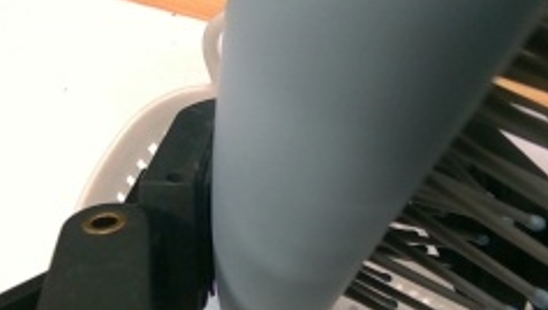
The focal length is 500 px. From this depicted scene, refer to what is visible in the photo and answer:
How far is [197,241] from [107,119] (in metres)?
0.247

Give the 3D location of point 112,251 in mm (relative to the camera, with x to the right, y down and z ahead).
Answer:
(-21, 12, 66)

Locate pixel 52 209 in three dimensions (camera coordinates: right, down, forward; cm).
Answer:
(-12.0, 2.9, 27.7)

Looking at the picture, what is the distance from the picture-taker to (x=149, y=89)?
312 mm

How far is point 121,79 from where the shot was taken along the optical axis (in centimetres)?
32.1

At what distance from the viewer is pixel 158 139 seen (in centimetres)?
18.1

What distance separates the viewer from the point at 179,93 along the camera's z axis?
175mm

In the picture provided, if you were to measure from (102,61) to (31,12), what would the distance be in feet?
0.329

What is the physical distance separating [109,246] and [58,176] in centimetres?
24.4

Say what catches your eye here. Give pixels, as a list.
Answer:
- brush [350, 58]

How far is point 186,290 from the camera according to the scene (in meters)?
0.078

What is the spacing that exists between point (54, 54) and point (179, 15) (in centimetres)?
9.2

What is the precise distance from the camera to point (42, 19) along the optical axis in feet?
1.235

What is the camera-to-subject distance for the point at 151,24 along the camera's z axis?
346mm

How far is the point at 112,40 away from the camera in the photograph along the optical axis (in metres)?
0.345
